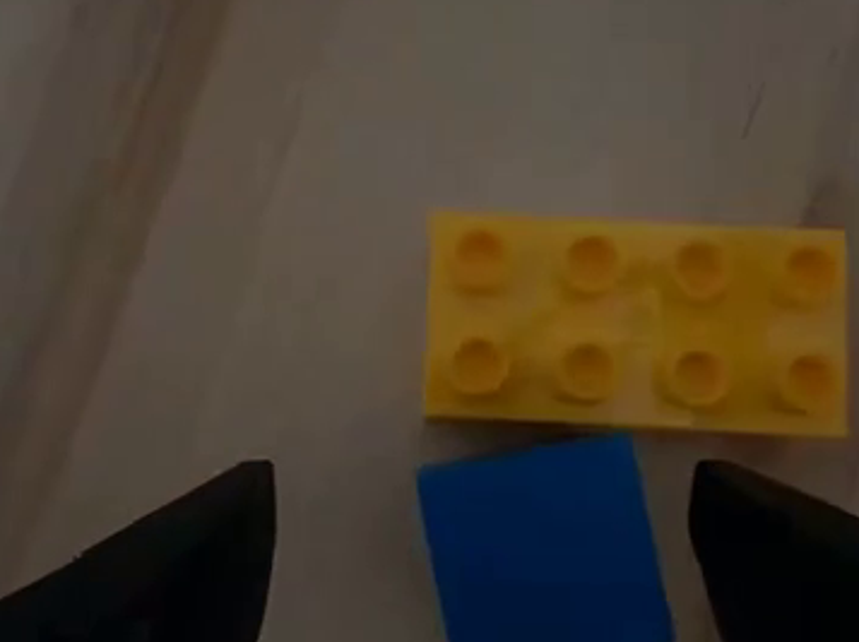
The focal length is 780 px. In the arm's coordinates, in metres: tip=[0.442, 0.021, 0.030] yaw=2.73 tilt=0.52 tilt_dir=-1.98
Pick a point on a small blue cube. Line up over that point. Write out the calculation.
Small blue cube: at (542, 559)
Spot straight below the gripper: (493, 503)
Offset right in the picture ≈ 0.005 m
Offset up in the picture ≈ -0.007 m
Picture right, in the arm's axes = (cos(yaw), sin(yaw)) = (cos(2.73), sin(2.73)) = (-0.916, 0.400)
Picture up, in the arm's axes = (-sin(yaw), cos(yaw)) = (-0.400, -0.916)
Move = offset right · picture right + offset up · picture up = 0.005 · (-0.916, 0.400) + (-0.007) · (-0.400, -0.916) = (-0.002, 0.008) m
Target = tip + move = (0.442, 0.021) + (-0.002, 0.008) = (0.440, 0.029) m
Length of the move = √((-0.002)² + 0.008²) = 0.008 m
Lined up before moving (within 0.02 m)? 0.008 < 0.02, so yes
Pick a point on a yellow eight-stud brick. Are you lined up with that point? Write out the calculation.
Yellow eight-stud brick: at (634, 321)
Spot straight below the gripper: (493, 503)
Offset right in the picture ≈ 0.021 m
Offset up in the picture ≈ 0.027 m
Picture right, in the arm's axes = (cos(yaw), sin(yaw)) = (cos(2.73), sin(2.73)) = (-0.916, 0.400)
Picture up, in the arm's axes = (-sin(yaw), cos(yaw)) = (-0.400, -0.916)
Move = offset right · picture right + offset up · picture up = 0.021 · (-0.916, 0.400) + 0.027 · (-0.400, -0.916) = (-0.030, -0.016) m
Target = tip + move = (0.442, 0.021) + (-0.030, -0.016) = (0.412, 0.005) m
Length of the move = √((-0.030)² + (-0.016)²) = 0.034 m
Lined up (within 0.02 m)? 0.034 ≥ 0.02, so no
